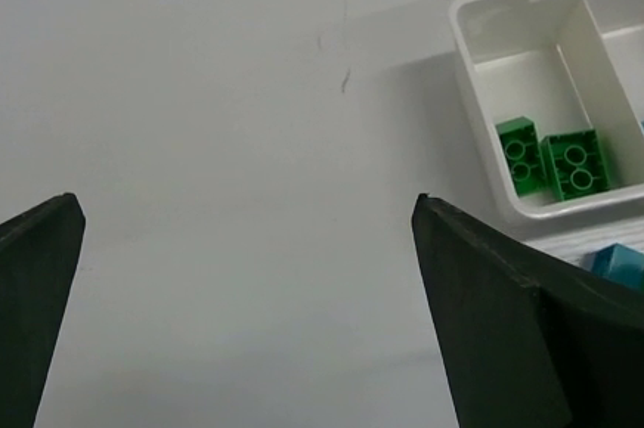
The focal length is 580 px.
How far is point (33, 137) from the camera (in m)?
0.486
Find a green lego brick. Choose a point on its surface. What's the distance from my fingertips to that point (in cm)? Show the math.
Where the fingertips would meet: at (245, 207), depth ≈ 14.9 cm
Green lego brick: at (517, 133), depth ≈ 38.8 cm
Forward = object depth - fingertip depth = 38.8 - 14.9 = 23.9 cm
Right of the fingertips ≈ 17.2 cm
Down from the fingertips ≈ -1.9 cm
Distance = sqrt(forward^2 + right^2 + down^2) = sqrt(23.9^2 + 17.2^2 + (-1.9)^2) = 29.5 cm
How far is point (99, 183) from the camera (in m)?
0.460
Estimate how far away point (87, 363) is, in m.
0.417
